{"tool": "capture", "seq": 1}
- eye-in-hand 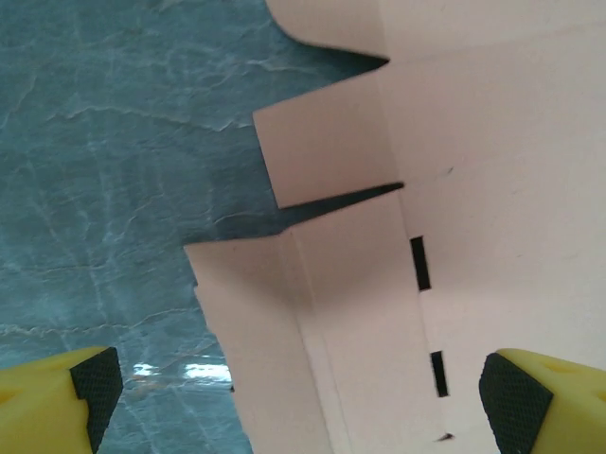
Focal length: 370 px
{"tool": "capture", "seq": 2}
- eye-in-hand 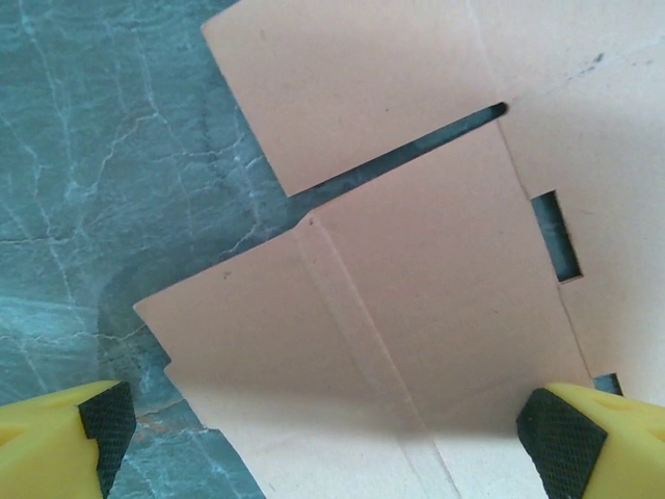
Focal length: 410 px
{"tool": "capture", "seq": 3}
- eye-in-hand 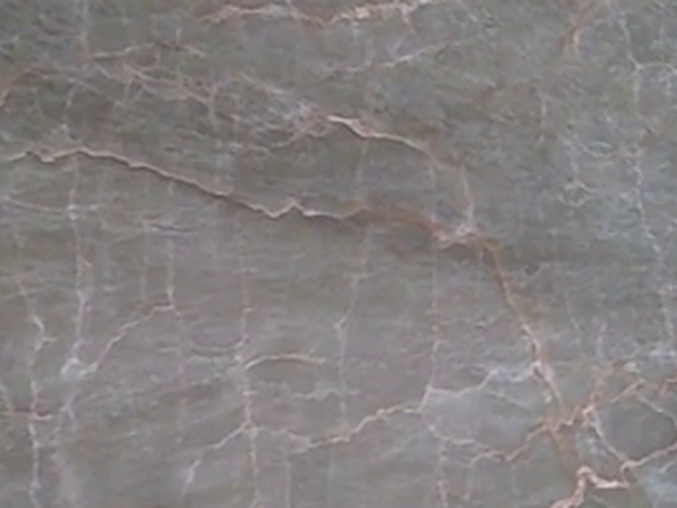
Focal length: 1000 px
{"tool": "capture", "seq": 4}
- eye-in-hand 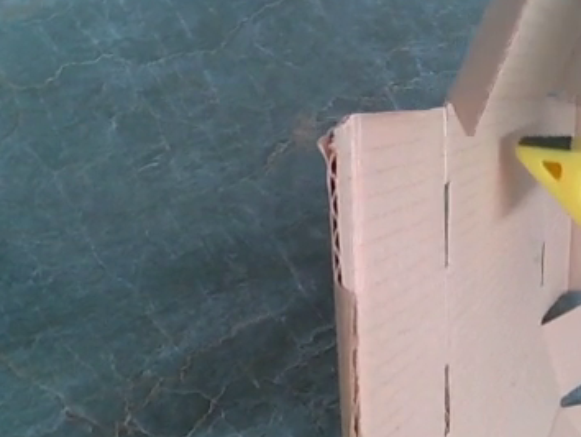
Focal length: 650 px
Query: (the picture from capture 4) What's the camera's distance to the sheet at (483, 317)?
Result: 18.0 cm.
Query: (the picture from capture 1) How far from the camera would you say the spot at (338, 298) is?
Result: 13.1 cm.
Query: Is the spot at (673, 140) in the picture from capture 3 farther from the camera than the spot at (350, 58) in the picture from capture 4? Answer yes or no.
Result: No.
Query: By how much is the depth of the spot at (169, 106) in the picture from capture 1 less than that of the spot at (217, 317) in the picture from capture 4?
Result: 9.6 cm.
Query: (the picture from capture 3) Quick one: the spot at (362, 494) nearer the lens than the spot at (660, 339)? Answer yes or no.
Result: Yes.
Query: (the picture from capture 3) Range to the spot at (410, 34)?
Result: 23.6 cm.
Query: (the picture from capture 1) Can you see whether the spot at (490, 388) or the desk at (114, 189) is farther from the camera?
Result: The desk at (114, 189).
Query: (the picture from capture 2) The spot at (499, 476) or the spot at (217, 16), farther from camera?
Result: The spot at (499, 476).
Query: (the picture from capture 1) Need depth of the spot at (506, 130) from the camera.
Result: 13.4 cm.
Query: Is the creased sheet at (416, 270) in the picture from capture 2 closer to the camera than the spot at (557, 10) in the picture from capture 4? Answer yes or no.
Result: Yes.
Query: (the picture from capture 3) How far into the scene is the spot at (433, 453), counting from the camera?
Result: 22.7 cm.
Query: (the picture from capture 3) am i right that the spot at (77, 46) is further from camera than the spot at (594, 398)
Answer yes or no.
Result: No.
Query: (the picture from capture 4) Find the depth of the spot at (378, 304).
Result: 11.4 cm.
